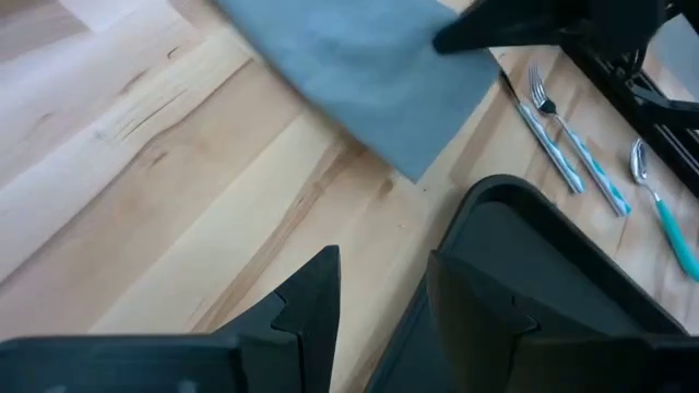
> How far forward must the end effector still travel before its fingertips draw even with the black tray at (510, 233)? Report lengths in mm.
about 211 mm
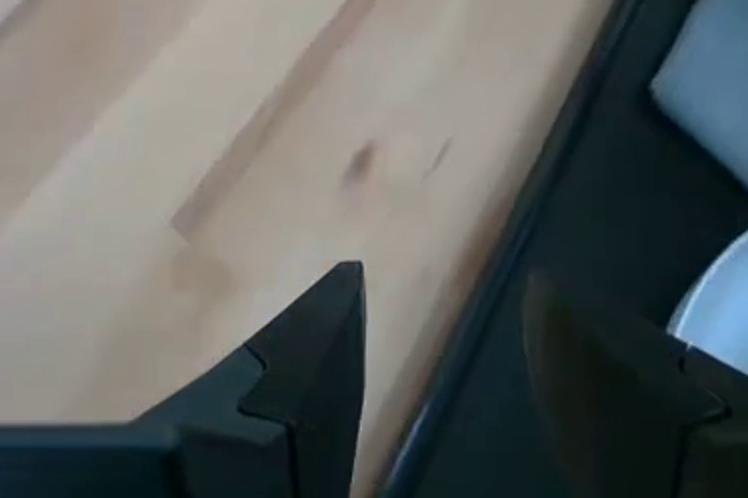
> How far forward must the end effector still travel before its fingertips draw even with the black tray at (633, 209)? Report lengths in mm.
about 200 mm
